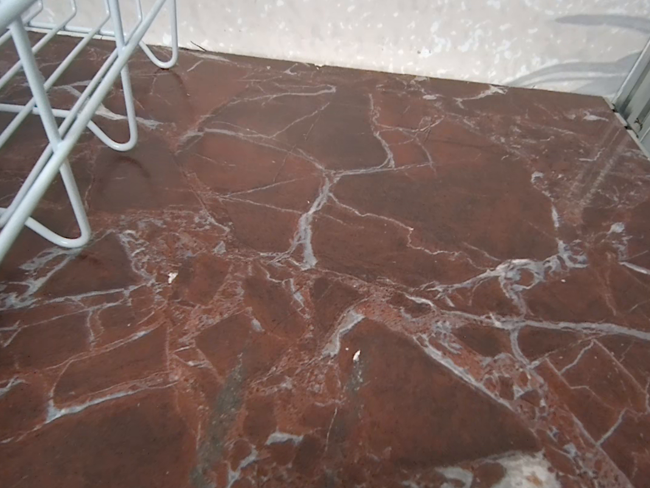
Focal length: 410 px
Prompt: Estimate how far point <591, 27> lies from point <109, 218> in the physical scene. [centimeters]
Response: 44.7

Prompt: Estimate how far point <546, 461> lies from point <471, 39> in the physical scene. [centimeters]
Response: 37.2

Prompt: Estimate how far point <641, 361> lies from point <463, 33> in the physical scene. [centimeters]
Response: 32.4

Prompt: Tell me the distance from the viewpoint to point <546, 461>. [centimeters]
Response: 16.4

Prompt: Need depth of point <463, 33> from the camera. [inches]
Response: 16.1

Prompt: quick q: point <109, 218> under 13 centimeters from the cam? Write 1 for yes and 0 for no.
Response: 0

